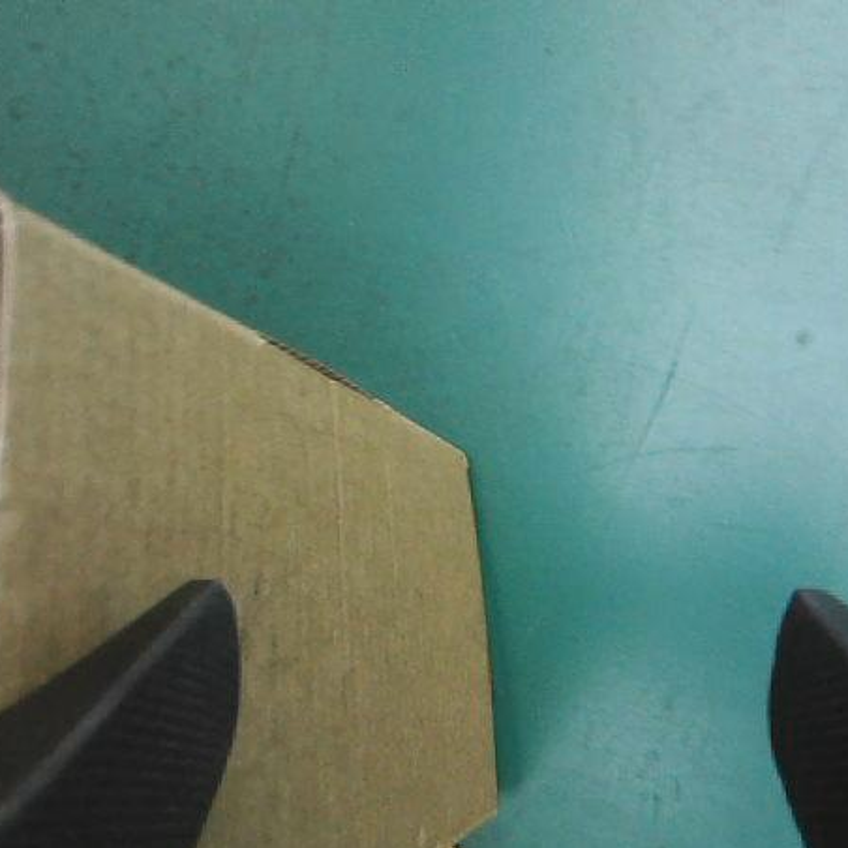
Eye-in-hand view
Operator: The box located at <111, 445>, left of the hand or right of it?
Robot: That's left.
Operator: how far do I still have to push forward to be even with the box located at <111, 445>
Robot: Estimated 7 millimetres.
